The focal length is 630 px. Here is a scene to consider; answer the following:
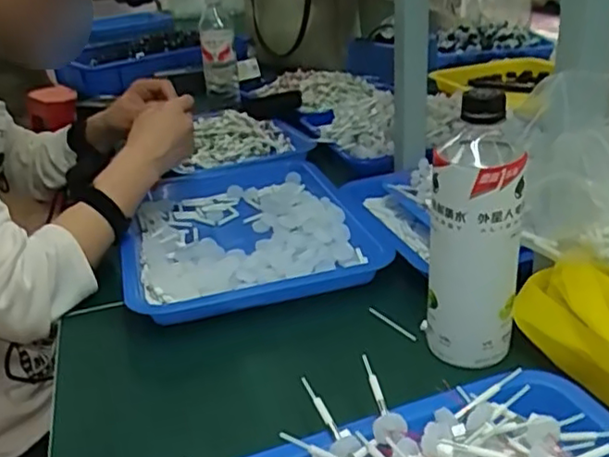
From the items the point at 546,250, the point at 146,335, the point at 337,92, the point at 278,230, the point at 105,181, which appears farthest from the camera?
the point at 337,92

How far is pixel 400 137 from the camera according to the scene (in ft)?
2.90

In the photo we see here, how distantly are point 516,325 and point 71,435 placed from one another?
1.314 feet

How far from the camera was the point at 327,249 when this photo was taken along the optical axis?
2.236 ft

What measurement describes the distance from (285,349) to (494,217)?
0.23 meters

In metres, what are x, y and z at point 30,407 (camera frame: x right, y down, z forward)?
(-0.337, 0.220, 0.780)

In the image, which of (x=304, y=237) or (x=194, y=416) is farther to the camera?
(x=304, y=237)

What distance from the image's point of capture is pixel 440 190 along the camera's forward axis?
18.04 inches

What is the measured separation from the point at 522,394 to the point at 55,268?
435 millimetres

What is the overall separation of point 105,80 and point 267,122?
19.99 inches

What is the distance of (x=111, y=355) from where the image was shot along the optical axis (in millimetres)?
585

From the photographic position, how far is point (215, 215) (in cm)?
79.5

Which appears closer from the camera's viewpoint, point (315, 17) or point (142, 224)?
point (142, 224)

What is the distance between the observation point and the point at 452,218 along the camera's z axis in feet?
1.51

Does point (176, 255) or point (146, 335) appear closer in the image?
point (146, 335)

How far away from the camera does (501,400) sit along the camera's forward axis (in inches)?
16.37

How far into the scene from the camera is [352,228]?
0.71 metres

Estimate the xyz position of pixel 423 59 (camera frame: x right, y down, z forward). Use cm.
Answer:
(14.9, -21.2, 79.7)

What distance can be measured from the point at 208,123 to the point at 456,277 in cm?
68.8

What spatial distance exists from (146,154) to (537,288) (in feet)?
1.39

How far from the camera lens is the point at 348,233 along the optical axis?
27.66 inches

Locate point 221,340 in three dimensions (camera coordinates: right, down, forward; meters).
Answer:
(-0.075, 0.102, 0.577)

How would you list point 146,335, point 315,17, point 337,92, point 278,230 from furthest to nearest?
point 315,17 → point 337,92 → point 278,230 → point 146,335
